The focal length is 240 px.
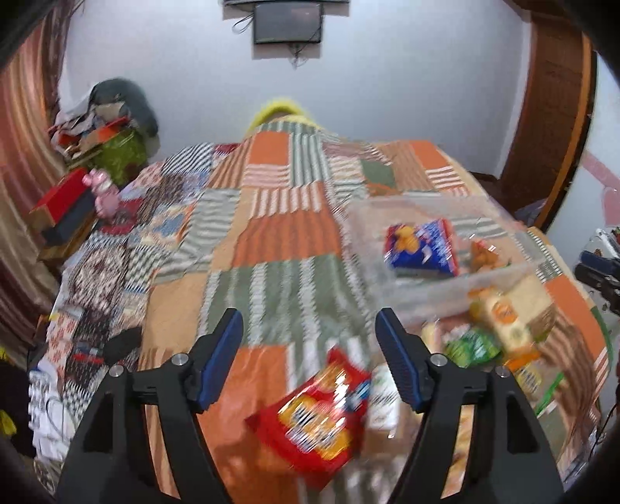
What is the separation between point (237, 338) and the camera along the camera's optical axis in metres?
0.097

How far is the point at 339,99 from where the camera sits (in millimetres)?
1335

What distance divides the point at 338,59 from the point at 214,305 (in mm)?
1556

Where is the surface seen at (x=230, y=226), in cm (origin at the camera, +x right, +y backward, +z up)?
(-15.9, -45.3, 4.9)

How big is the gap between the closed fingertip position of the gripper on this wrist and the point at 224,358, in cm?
6.0

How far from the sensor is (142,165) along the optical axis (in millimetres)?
1241

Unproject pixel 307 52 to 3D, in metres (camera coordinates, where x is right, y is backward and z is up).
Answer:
(-0.022, -1.082, 1.212)

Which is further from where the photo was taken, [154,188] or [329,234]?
[154,188]

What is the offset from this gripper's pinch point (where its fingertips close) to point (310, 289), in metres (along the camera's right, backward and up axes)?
(0.000, -0.153, -0.011)

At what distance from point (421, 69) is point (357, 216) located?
168.1 cm

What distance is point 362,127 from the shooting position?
1.500 m

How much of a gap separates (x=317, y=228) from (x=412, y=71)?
161.2cm

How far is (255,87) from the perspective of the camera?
1.209 m

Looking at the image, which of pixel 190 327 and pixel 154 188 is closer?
pixel 190 327

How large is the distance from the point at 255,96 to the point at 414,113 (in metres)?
1.139

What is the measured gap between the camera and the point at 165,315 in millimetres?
274

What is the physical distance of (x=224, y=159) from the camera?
657 millimetres

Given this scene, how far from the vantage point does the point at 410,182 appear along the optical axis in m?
0.615

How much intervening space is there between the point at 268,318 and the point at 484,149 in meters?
2.424

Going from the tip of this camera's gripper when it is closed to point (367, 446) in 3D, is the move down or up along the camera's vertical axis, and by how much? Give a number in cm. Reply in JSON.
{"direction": "down", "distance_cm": 11.6}

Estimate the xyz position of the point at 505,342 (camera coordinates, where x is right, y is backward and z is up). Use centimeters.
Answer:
(18.2, -15.5, -8.6)

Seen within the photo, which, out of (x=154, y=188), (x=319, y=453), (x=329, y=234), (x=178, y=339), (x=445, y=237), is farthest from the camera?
(x=154, y=188)

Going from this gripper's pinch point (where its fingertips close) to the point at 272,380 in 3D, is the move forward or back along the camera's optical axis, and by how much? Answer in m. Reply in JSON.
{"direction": "forward", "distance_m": 0.081}

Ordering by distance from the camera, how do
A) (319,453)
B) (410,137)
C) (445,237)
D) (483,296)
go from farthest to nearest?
(410,137) → (445,237) → (483,296) → (319,453)

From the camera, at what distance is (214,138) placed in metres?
1.396

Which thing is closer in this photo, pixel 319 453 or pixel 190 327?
pixel 319 453

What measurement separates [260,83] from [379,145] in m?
0.971
